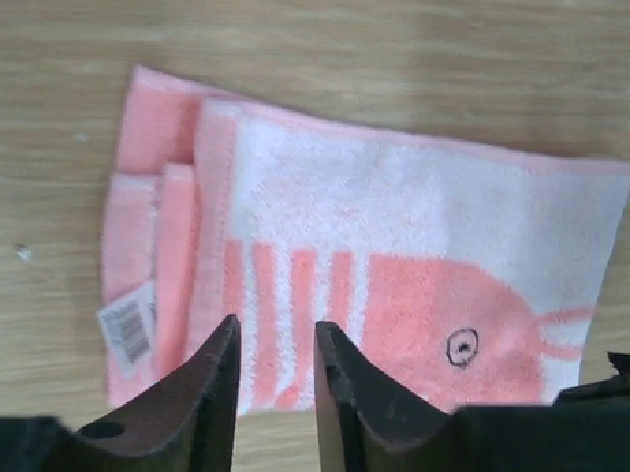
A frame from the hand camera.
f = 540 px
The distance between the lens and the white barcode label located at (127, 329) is two hundred ten millimetres.
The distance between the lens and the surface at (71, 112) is two hundred five millimetres.
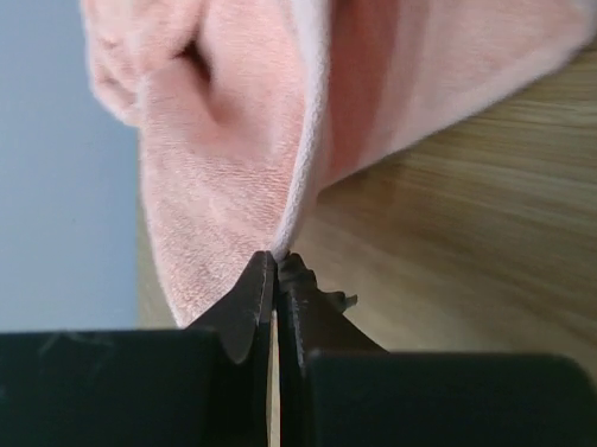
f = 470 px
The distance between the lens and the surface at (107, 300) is five hundred forty-two millimetres.
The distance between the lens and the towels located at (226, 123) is one hundred seventy-seven millimetres.
